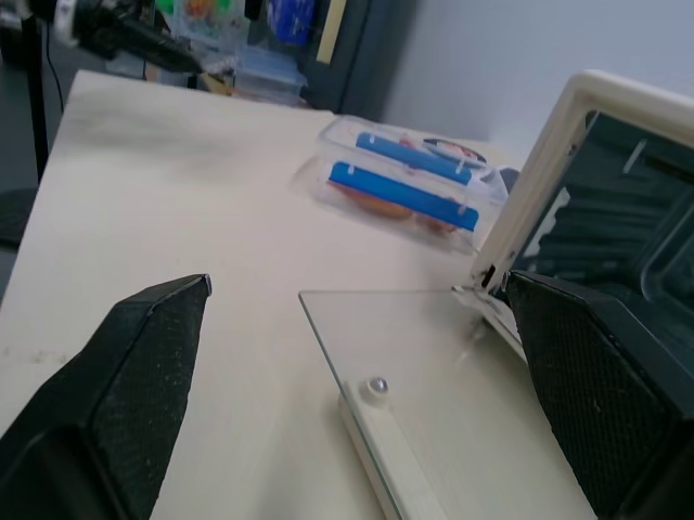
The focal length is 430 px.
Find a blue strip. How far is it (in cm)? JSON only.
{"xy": [420, 200], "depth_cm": 40.8}
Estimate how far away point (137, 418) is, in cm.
6.3
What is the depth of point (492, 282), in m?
0.311
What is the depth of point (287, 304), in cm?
29.3
